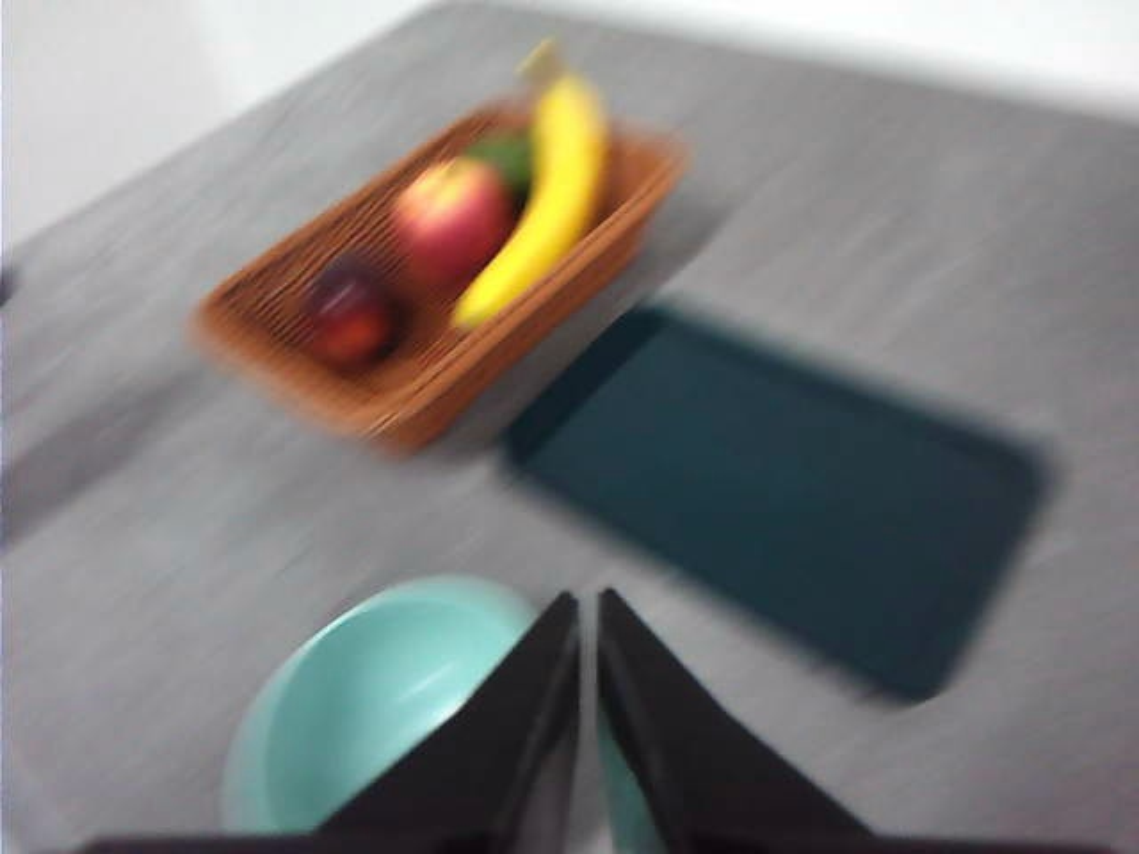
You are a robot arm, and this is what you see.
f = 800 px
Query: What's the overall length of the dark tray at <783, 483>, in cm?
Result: 26.3 cm
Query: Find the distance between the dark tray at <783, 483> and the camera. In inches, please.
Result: 16.7 in
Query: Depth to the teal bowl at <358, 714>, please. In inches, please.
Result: 14.3 in
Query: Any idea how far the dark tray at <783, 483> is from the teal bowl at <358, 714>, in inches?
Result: 9.4 in
